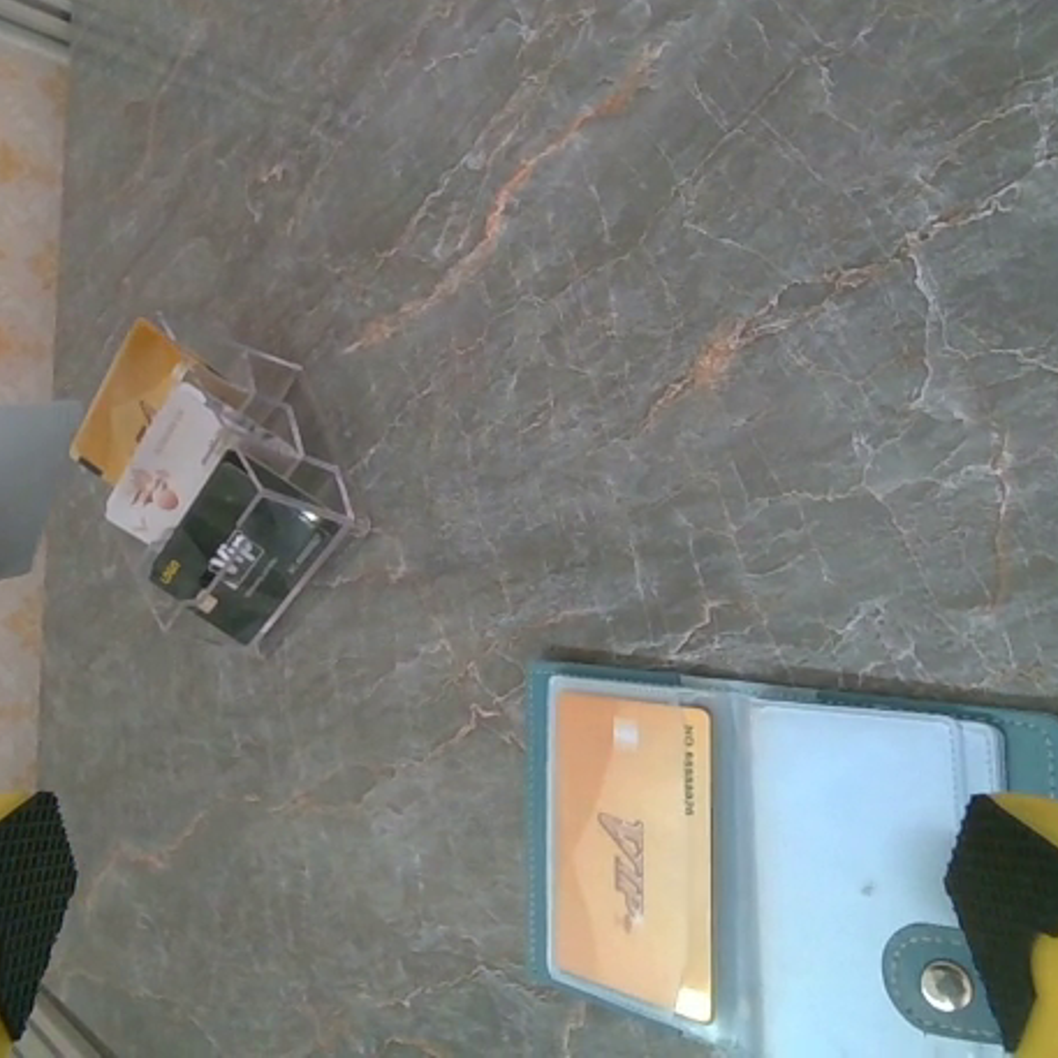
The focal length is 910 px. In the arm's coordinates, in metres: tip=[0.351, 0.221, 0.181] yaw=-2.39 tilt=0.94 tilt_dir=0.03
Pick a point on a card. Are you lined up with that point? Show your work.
Card: at (630, 762)
Spot straight below the gripper: (1012, 701)
Gap right in the picture ~ -0.101 m
Gap up in the picture ~ -0.025 m
Picture right, in the arm's axes = (cos(yaw), sin(yaw)) = (cos(-2.39), sin(-2.39)) = (-0.731, -0.683)
Picture up, in the arm's axes = (-sin(yaw), cos(yaw)) = (0.683, -0.731)
Move = gap right * picture right + gap up * picture up = -0.101 * (-0.731, -0.683) + (-0.025) * (0.683, -0.731) = (0.057, 0.087) m
New position = tip + move = (0.351, 0.221) + (0.057, 0.087) = (0.408, 0.308) m
Length of the move = sqrt(0.057**2 + 0.087**2) = 0.104 m
Lined up (within 0.02 m)? 0.104 >= 0.02, so no
